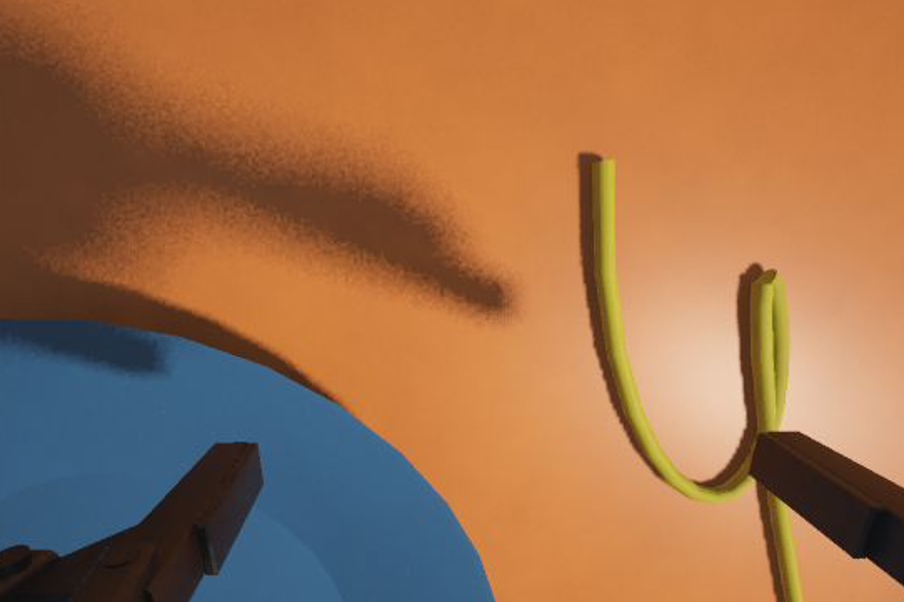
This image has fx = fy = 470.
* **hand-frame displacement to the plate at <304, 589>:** Left 6.1 centimetres, down 8.2 centimetres, forward 4.6 centimetres
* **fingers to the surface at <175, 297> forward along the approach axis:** 5.1 centimetres
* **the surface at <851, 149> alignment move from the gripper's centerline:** Right 11.0 centimetres, up 6.8 centimetres
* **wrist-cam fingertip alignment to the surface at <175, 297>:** Left 9.2 centimetres, up 2.6 centimetres
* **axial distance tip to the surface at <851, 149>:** 5.9 centimetres
